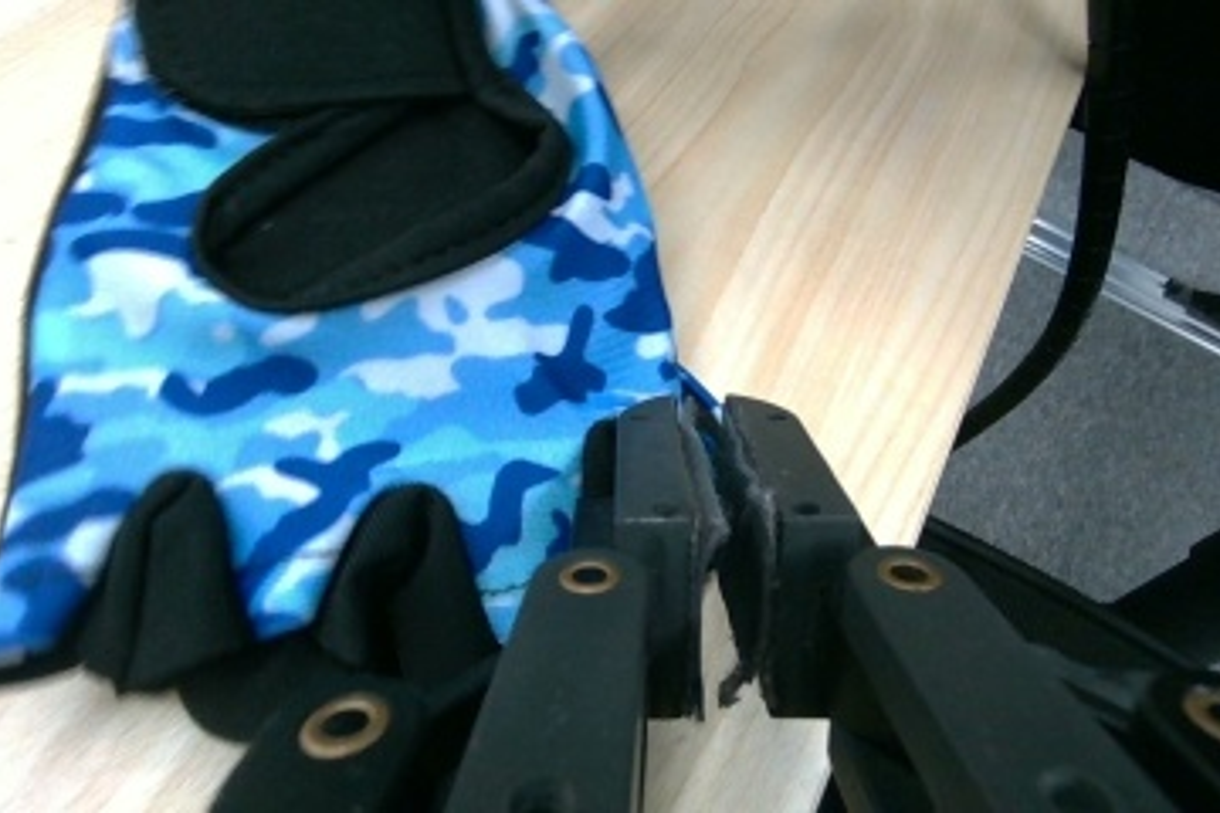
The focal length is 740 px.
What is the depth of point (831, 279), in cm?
14.7
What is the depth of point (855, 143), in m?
0.167
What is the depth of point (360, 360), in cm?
9.9
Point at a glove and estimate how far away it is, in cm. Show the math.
Location: (347, 320)
Opposite edges: (28, 343), (672, 343)
Size in the image = 672 - 28 = 644 px
Actual size ≈ 8.1 cm
Distance = focal length * actual size / size in the image = 740 * 8.1 / 644 = 9.3 cm
